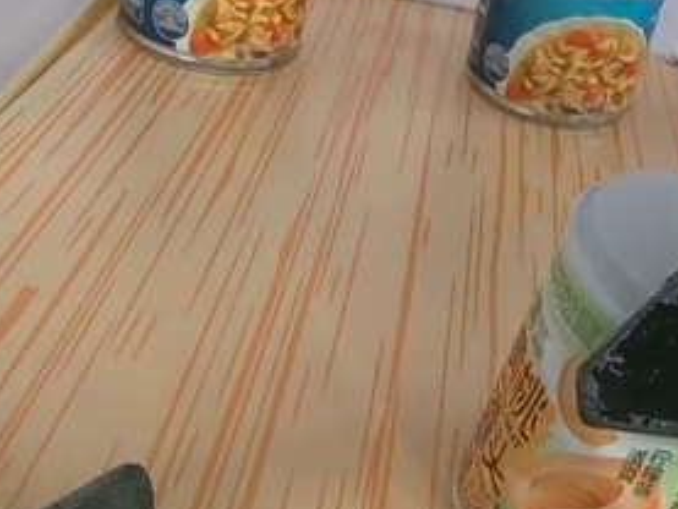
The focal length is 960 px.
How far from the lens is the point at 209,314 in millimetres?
300

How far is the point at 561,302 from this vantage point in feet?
0.65

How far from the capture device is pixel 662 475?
194 millimetres

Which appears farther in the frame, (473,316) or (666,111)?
(666,111)

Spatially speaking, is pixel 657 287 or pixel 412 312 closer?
pixel 657 287

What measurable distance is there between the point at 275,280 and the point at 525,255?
0.321 feet

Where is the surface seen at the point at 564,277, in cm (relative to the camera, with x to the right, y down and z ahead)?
(4.8, 0.5, 19.8)

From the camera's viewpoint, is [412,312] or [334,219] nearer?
[412,312]

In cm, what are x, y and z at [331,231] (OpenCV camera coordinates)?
(-0.2, -0.8, 35.0)

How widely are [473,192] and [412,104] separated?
74mm

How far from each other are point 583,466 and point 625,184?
65 millimetres

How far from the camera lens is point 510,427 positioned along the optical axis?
0.22 m

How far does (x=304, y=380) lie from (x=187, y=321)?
4.2 centimetres

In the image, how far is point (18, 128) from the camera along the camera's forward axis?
14.72 inches

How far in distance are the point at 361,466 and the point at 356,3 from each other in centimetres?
33.4

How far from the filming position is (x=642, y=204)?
21.0cm

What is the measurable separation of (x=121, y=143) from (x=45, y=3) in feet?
0.91

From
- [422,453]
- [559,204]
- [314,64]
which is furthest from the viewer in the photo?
[314,64]

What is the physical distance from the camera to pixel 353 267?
33.4 cm

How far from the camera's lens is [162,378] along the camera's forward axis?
0.898 feet

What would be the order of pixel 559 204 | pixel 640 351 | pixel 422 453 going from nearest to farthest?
pixel 640 351 → pixel 422 453 → pixel 559 204

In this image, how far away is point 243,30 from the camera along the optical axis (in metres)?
0.44

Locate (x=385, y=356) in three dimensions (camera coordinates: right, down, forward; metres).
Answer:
(0.015, 0.032, 0.297)
